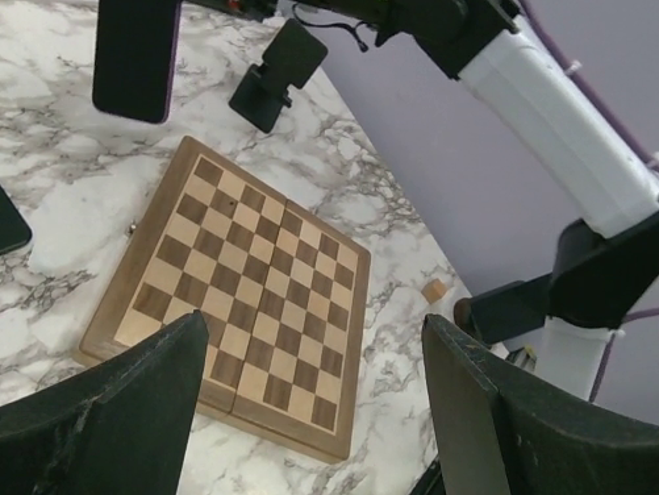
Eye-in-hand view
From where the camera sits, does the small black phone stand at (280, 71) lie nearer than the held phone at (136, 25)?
Nope.

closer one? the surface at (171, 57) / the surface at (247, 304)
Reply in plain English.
the surface at (171, 57)

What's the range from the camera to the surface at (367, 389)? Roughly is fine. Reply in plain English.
0.63 m from the camera.

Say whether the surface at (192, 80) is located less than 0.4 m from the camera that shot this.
Nope.

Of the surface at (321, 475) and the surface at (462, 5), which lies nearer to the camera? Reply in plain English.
That would be the surface at (462, 5).

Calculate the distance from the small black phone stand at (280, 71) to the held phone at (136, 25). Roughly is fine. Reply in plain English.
My estimate is 0.28 m.

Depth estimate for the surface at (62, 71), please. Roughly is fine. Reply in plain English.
The camera is 0.57 m from the surface at (62, 71).

